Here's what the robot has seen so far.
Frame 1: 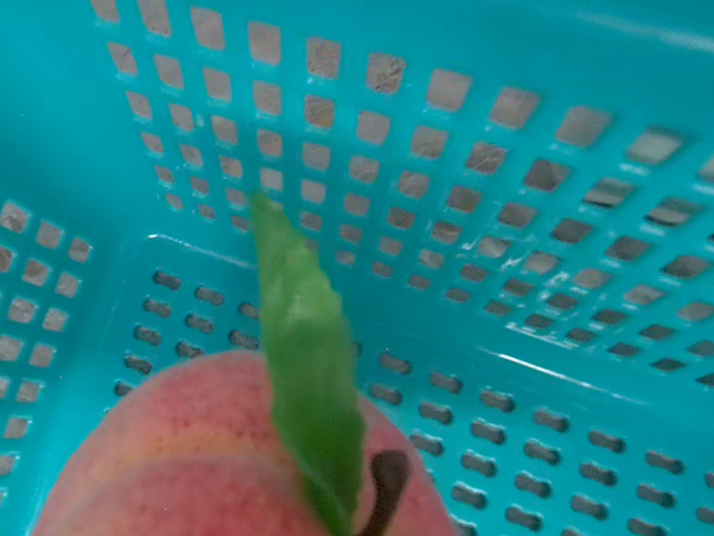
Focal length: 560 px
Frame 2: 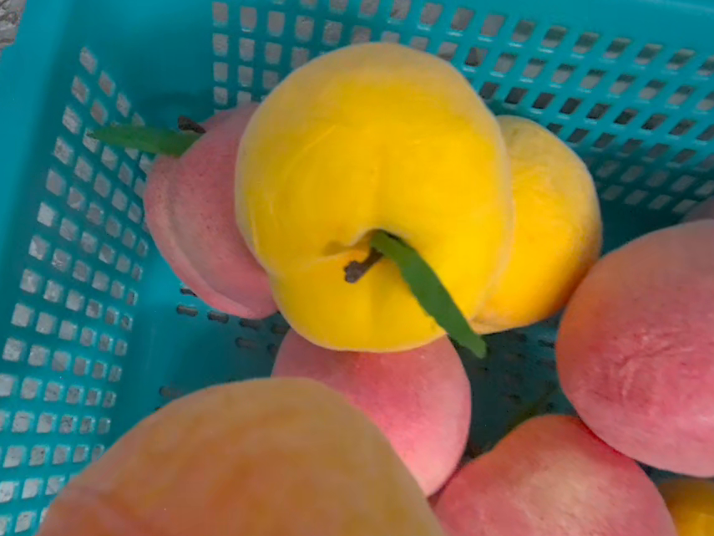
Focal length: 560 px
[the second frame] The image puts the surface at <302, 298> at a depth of 153 millimeters.
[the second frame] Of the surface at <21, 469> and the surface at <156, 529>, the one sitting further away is the surface at <21, 469>.
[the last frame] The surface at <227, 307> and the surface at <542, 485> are 125 millimeters apart.
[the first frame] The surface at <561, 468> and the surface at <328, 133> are 112 millimeters apart.
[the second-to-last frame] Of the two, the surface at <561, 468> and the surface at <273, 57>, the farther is the surface at <561, 468>.
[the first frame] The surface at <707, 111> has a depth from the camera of 89 millimeters.
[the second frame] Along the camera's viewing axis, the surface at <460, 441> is 198 millimeters out.
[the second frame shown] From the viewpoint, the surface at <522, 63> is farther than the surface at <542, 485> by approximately 33 millimeters.
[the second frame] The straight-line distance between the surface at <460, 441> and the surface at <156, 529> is 147 millimeters.
